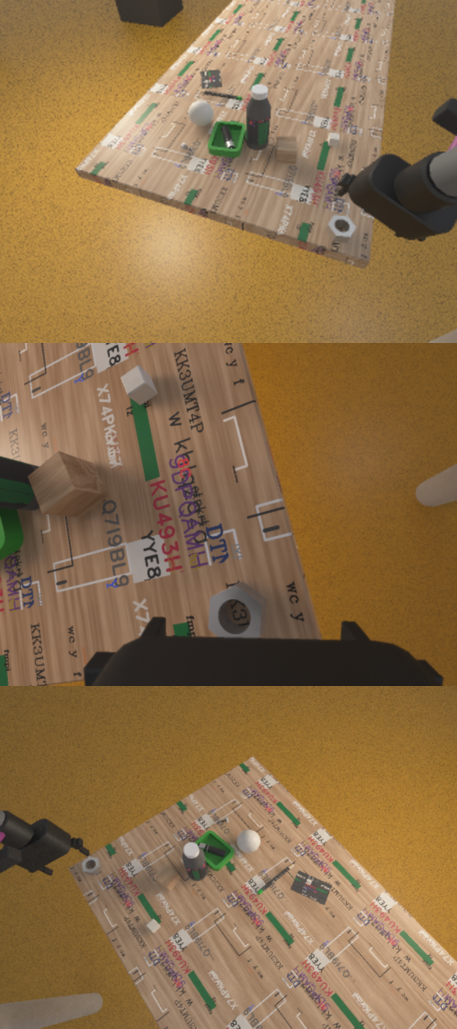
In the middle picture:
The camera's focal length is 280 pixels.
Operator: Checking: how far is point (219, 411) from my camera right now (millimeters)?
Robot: 239 mm.
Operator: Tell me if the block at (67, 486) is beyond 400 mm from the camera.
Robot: No
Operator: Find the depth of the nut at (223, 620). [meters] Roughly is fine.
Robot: Its depth is about 0.21 m.
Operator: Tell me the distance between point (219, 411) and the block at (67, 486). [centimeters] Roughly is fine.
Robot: roughly 14 cm
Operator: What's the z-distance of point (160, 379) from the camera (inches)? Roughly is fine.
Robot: Roughly 10 in.
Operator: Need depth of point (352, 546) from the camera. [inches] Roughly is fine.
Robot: Point (352, 546) sits about 39 in away.
